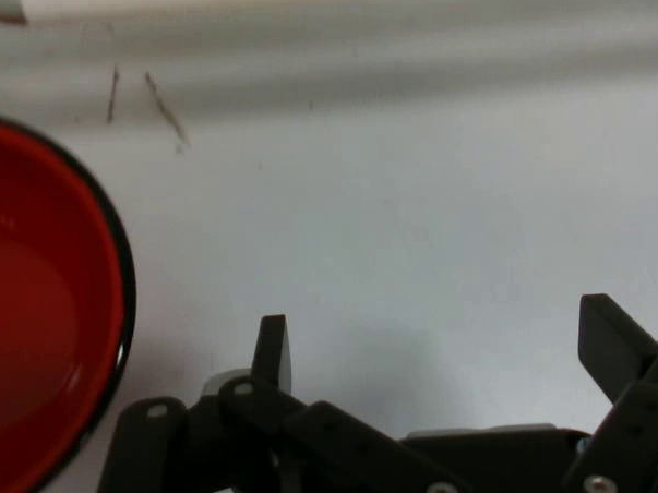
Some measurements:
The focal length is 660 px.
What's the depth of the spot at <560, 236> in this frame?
roughly 28.8 centimeters
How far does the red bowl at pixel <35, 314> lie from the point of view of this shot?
roughly 25.8 centimeters
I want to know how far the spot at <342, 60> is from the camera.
roughly 31.5 centimeters
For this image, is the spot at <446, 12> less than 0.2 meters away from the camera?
nope
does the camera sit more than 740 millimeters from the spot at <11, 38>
nope
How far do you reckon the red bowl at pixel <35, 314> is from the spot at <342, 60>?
roughly 17.6 centimeters
